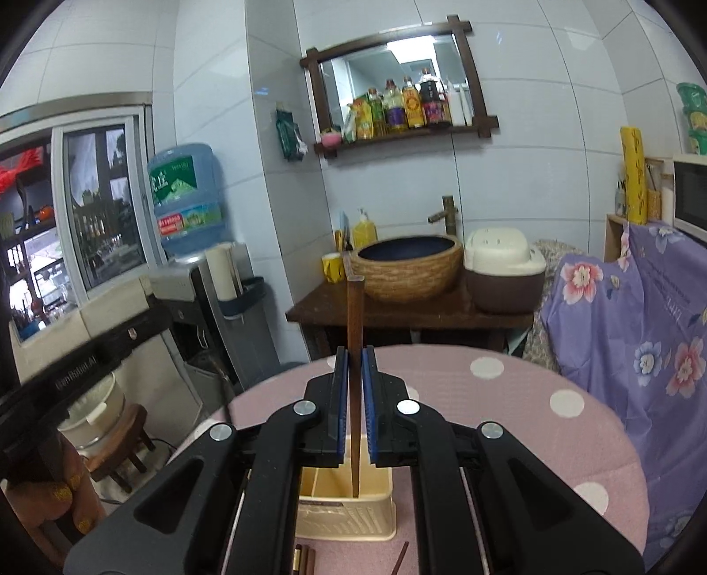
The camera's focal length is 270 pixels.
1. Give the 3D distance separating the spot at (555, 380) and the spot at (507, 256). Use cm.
31.7
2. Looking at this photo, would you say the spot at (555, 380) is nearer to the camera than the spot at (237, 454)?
No
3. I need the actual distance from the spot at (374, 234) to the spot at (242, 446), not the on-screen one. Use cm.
115.1
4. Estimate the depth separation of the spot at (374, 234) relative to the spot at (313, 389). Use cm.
108.4
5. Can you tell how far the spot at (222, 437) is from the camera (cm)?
6.2
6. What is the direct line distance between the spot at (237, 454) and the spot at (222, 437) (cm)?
0.7
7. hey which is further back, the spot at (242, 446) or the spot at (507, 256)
spot at (507, 256)
